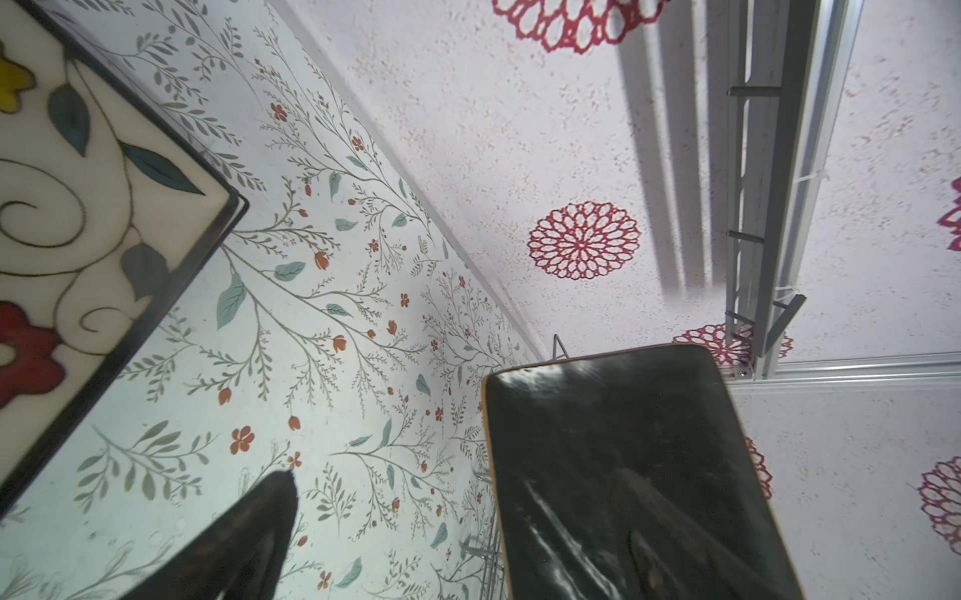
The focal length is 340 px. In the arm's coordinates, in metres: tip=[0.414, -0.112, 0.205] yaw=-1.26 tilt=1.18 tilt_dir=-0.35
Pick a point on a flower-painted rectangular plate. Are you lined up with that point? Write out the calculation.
Flower-painted rectangular plate: pixel (118, 213)
Going straight down, the gripper lands at: (163, 460)
Gap right in the image ≈ -0.058 m
Gap up in the image ≈ 0.115 m
Image right, in the arm's axes = (cos(yaw), sin(yaw)) = (cos(-1.26), sin(-1.26)) = (0.306, -0.952)
Image up, in the arm's axes = (-sin(yaw), cos(yaw)) = (0.952, 0.306)
Move = gap right · image right + gap up · image up = -0.058 · (0.306, -0.952) + 0.115 · (0.952, 0.306) = (0.092, 0.090) m
Target = tip + move = (0.414, -0.112) + (0.092, 0.090) = (0.506, -0.022) m
Distance to move = √(0.092² + 0.090²) = 0.129 m
Lined up (within 0.02 m)? 0.129 ≥ 0.02, so no
